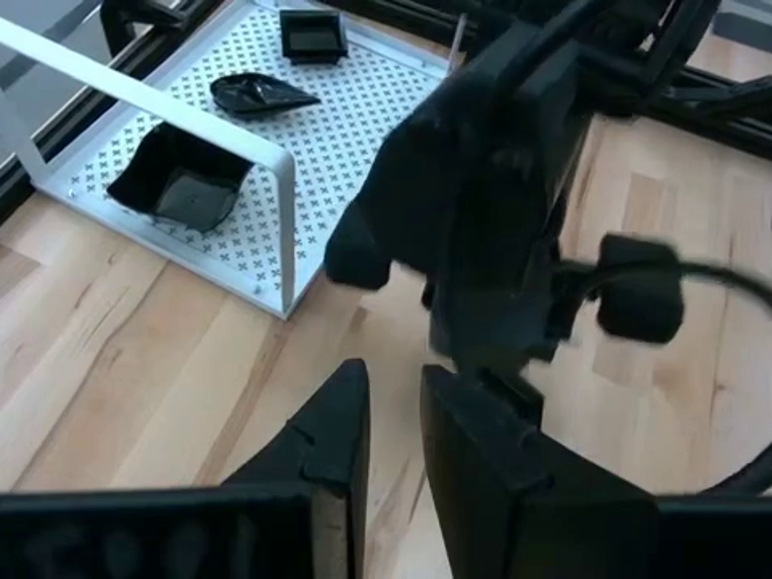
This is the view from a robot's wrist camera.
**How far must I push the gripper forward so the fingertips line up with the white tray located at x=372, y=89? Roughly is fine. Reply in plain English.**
Still 434 mm.

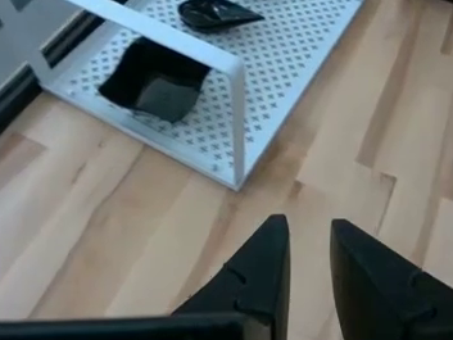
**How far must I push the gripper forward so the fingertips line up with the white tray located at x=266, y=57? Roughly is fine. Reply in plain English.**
Still 371 mm.

